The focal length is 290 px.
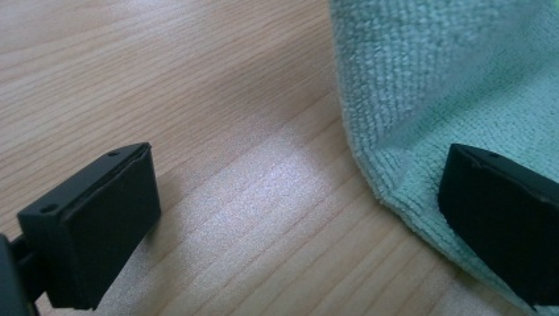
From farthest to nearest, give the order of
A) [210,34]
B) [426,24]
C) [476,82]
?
[210,34] > [476,82] > [426,24]

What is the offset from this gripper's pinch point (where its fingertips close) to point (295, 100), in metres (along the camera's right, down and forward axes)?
(-0.003, -0.025, 0.002)

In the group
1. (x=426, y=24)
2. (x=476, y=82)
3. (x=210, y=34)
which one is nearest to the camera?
(x=426, y=24)

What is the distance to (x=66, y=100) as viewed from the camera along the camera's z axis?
11.1 centimetres

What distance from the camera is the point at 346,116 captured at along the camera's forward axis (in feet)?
0.29

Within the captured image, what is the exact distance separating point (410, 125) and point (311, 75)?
0.156 ft

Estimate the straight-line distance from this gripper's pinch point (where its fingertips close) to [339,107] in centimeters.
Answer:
2.6

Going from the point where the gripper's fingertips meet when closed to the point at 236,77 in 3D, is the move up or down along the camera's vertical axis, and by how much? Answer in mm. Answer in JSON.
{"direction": "up", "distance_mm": 35}

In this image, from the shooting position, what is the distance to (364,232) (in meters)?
0.09

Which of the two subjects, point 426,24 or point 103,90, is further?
point 103,90

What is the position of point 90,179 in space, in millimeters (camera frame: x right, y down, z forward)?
(-42, 5, 63)

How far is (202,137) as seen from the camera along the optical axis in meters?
0.11

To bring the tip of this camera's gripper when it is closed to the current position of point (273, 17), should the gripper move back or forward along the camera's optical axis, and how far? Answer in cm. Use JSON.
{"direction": "forward", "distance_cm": 2.0}

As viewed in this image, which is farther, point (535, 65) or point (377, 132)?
point (535, 65)

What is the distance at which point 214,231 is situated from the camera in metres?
0.09

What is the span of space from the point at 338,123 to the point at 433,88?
1.45 inches

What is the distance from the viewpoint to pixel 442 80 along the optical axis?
80mm

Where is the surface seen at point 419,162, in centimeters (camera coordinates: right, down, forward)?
(4.4, 0.1, 9.0)

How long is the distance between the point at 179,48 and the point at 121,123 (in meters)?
0.04

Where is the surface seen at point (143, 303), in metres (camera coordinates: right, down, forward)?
(-0.041, 0.043, 0.084)

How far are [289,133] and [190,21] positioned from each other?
7.2 cm

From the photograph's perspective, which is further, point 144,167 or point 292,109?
point 292,109

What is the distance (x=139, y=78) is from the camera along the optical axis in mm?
116

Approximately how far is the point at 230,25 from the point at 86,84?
65 millimetres

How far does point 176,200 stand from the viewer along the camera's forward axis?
0.317 ft

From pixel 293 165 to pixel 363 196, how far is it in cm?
2.7

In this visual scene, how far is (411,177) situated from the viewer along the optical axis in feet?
0.29
